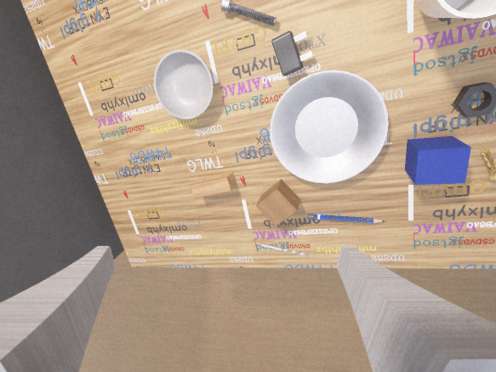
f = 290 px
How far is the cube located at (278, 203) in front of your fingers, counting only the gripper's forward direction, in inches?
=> 9.9 in
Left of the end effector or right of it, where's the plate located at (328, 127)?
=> right
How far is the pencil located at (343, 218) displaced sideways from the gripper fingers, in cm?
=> right by 16.9 cm
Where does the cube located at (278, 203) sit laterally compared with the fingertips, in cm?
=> right by 7.2 cm
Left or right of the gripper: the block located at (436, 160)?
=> right
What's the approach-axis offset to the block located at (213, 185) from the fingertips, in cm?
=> 29.3 cm
